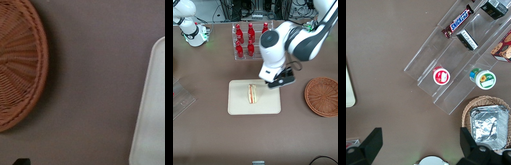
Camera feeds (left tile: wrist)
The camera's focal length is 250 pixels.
Query: in the picture how much farther away the spot at (13, 17) is than the spot at (150, 9)
Report lengths in m. Return JSON.
Result: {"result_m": 0.087}
Query: What's the camera's distance to the spot at (1, 1) in m? Return JSON.
Result: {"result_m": 0.525}
Query: What distance is the spot at (48, 135) from the camera at in m? Return JSON.
Result: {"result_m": 0.522}
